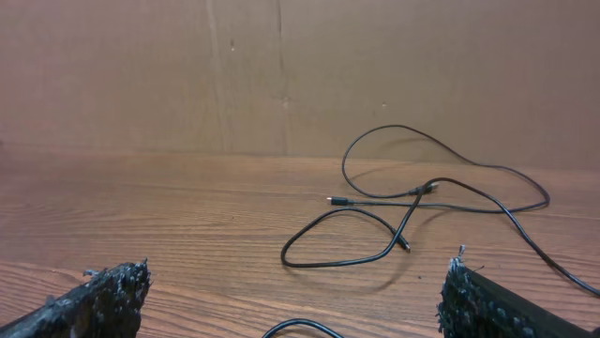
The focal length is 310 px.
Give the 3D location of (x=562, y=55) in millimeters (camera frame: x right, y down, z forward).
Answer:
(428, -180, 487)

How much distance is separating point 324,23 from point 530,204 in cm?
44.3

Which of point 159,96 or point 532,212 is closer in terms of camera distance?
point 532,212

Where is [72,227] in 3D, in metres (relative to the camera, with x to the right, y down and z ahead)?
(-0.336, 0.090, 0.451)

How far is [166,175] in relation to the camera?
23.80 inches

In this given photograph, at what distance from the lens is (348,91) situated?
1.912 ft

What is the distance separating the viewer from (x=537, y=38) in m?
0.485

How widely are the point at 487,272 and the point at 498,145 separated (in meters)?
0.323

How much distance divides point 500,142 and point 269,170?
1.428 ft

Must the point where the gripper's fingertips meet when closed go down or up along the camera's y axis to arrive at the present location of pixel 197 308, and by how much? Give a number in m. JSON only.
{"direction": "down", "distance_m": 0.108}

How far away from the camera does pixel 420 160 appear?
0.604 metres

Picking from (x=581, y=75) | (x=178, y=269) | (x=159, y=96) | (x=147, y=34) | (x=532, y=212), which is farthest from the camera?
(x=159, y=96)

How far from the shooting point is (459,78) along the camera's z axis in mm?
532

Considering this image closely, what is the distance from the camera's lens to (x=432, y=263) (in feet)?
1.146

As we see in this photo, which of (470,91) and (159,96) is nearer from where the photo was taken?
(470,91)

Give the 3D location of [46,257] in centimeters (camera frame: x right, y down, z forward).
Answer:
(-32.6, 11.7, 39.1)

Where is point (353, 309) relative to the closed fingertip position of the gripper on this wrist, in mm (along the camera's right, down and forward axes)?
(56, 105, 204)

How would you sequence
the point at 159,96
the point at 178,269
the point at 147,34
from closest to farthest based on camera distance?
1. the point at 178,269
2. the point at 147,34
3. the point at 159,96

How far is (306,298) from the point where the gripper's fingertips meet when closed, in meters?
0.241

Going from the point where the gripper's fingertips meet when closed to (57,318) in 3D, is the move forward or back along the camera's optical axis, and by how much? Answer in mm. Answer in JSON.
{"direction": "back", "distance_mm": 34}

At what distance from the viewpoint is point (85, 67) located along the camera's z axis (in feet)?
2.239

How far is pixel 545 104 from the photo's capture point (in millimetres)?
519

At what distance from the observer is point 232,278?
345mm

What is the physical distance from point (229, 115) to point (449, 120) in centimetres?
44.0

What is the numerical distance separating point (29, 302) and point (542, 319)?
1.454 feet

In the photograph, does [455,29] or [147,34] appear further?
[147,34]

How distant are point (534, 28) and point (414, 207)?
0.348m
